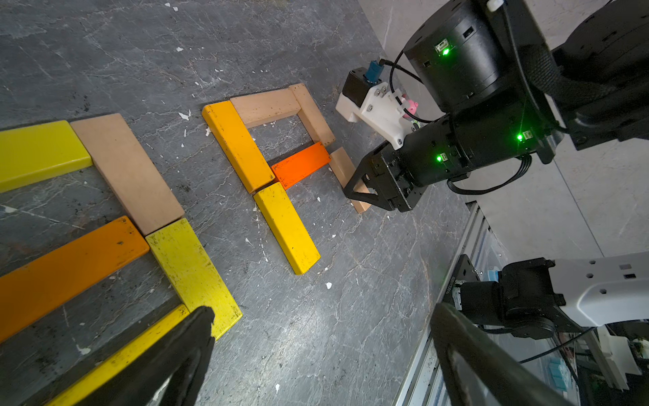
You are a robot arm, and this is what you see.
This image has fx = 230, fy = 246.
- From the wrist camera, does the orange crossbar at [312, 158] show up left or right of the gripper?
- Left
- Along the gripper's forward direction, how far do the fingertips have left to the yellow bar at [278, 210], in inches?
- 5.5 in
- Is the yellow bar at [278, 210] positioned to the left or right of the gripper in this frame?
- Left
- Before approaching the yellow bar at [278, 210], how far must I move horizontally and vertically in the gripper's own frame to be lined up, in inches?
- 1.8 in to the left / 1.3 in down
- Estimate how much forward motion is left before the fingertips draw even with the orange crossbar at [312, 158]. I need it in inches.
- 8.4 in
